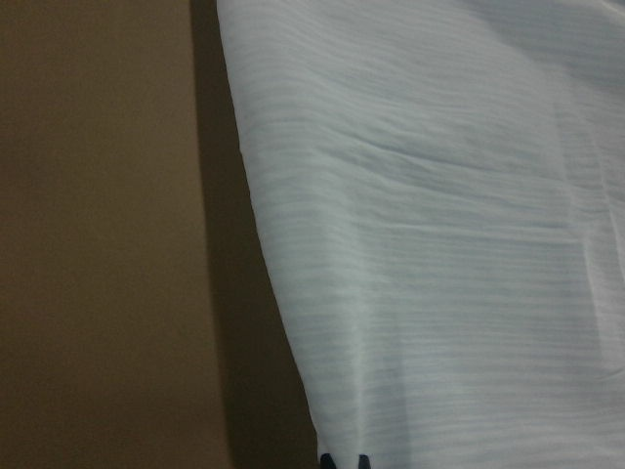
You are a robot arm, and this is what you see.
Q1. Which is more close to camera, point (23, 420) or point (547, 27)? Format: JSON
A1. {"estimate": "point (23, 420)"}

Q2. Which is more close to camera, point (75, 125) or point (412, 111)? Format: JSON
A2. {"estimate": "point (75, 125)"}

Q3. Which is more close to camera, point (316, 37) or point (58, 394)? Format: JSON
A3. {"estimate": "point (58, 394)"}

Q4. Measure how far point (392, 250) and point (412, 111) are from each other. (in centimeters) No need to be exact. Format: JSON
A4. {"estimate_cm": 7}

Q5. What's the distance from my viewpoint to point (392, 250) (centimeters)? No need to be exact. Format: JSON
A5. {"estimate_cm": 19}

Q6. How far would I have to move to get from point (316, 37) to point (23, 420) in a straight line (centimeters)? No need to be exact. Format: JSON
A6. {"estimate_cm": 18}

